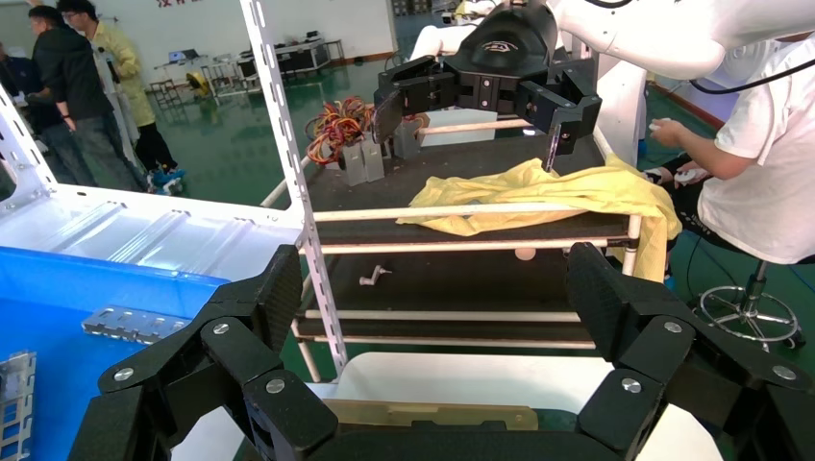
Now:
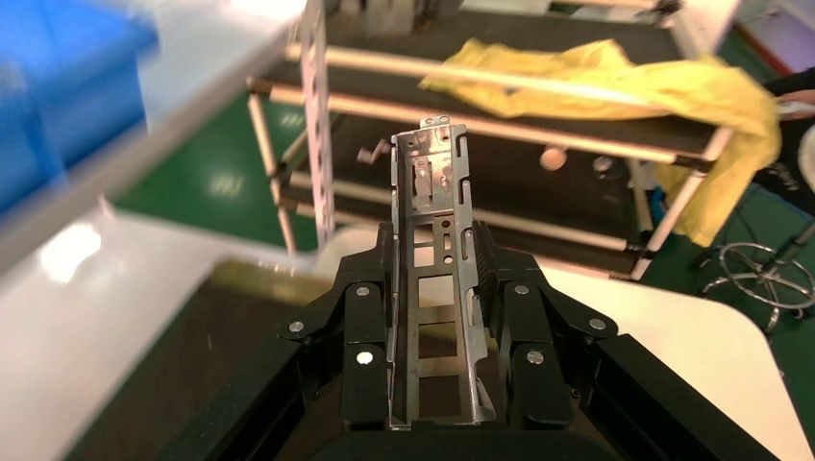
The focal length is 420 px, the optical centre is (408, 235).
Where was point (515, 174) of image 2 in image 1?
[494, 270]
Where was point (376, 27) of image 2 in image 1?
[355, 180]
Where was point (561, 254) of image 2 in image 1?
[549, 335]
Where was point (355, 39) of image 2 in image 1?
[340, 192]
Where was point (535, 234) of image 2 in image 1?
[523, 321]
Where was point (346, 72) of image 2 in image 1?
[338, 224]
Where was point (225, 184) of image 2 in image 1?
hidden
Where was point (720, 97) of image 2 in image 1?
[620, 194]
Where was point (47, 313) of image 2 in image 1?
out of view
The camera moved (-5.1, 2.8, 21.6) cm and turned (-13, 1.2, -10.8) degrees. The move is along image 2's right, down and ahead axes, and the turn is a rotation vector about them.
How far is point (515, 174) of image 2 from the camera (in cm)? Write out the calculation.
Match in image 1: (494, 270)
Lens distortion: small
Without the rotation = (494, 270) rotated by (13, -1.2, 10.8) degrees = (486, 190)
Shift in x = 486 - 515 = -29 px
Pixels from centre = 486 - 408 = 78 px
Depth = (focal length × move right - pixels from centre × move ahead) / shift = (420 × (-5.1) - 78 × 21.6) / (-29) = (-2142 - 1684.8) / (-29) = -3826.8 / (-29) = 132.0 cm
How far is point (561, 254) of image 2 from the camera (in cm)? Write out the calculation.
Match in image 1: (549, 335)
Lens distortion: small
Without the rotation = (549, 335) rotated by (13, -1.2, 10.8) degrees = (523, 261)
Shift in x = 523 - 561 = -38 px
Pixels from centre = 523 - 408 = 115 px
Depth = (focal length × move right - pixels from centre × move ahead) / shift = (420 × (-5.1) - 115 × 21.6) / (-38) = (-2142 - 2484) / (-38) = -4626 / (-38) = 121.7 cm
